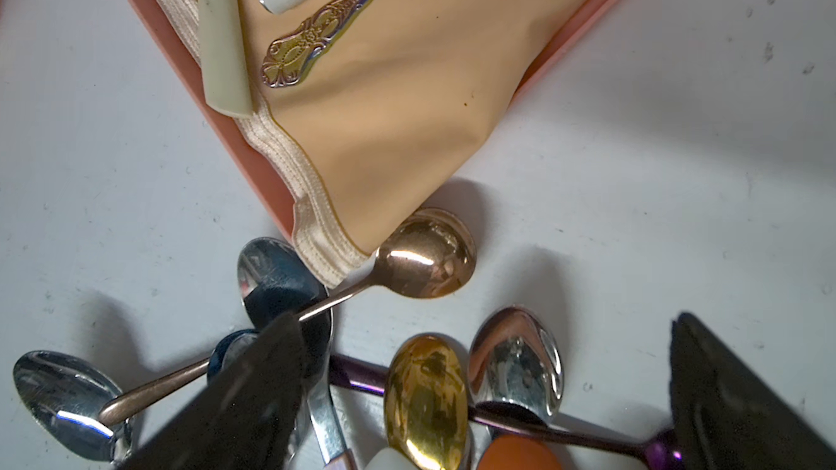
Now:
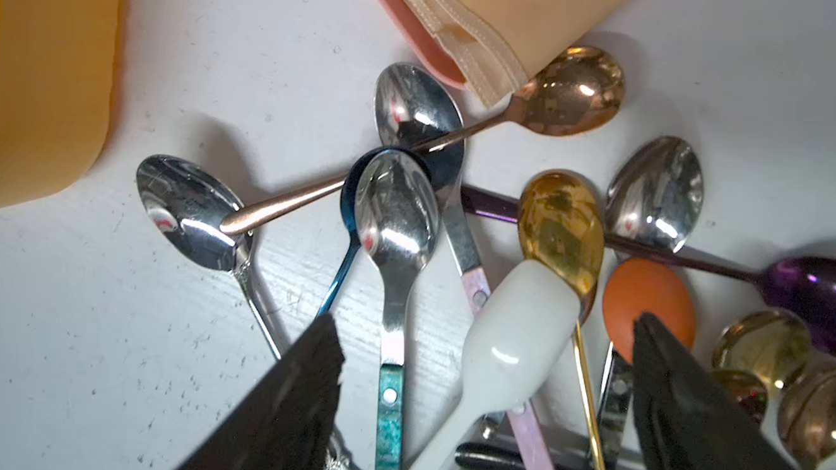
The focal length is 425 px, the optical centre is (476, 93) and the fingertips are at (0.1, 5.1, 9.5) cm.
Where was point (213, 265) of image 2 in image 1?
[93, 457]
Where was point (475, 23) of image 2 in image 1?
[320, 197]
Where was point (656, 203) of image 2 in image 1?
[502, 391]
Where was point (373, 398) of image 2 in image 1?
out of view
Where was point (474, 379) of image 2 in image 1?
out of view
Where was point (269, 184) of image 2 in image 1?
[154, 362]
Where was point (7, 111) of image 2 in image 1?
out of view
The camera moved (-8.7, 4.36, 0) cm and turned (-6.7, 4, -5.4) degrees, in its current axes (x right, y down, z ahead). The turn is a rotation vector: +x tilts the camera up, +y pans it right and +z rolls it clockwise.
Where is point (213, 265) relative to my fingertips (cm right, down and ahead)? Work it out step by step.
Same point in image 1: (93, 457)
Lens distortion: small
With the camera's turn undone = (93, 457) rotated by (6.7, -4, 5.4) degrees = (42, 362)
Disparity in x = 42 − 213 = -171 px
Pixels from centre = 42 − 476 = -434 px
Depth = (focal length × move right − pixels from centre × move ahead) / disparity = (425 × (-8.7) − (-434) × 0) / (-171) = (-3697.5 − 0) / (-171) = -3697.5 / (-171) = 21.6 cm
Right of the camera ≈ -13.4 cm
Down from the camera ≈ 8.2 cm
Offset = (right, down, depth) − fingertips = (-13.4, 8.2, 21.6) − (0.1, 5.1, 9.5) = (-13.5, 3.1, 12.1) cm
If I closed now, would that point be between the fingertips? no
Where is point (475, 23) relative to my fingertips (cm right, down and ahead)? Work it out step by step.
Same point in image 1: (320, 197)
Lens distortion: small
With the camera's turn undone = (320, 197) rotated by (6.7, -4, 5.4) degrees = (282, 131)
Disparity in x = 282 − 475 = -193 px
Pixels from centre = 282 − 476 = -194 px
Depth = (focal length × move right − pixels from centre × move ahead) / disparity = (425 × (-8.7) − (-194) × 0) / (-193) = (-3697.5 − 0) / (-193) = -3697.5 / (-193) = 19.2 cm
Right of the camera ≈ -0.1 cm
Down from the camera ≈ -3.0 cm
Offset = (right, down, depth) − fingertips = (-0.1, -3.0, 19.2) − (0.1, 5.1, 9.5) = (-0.2, -8.1, 9.7) cm
If I closed now, would that point be between the fingertips? no
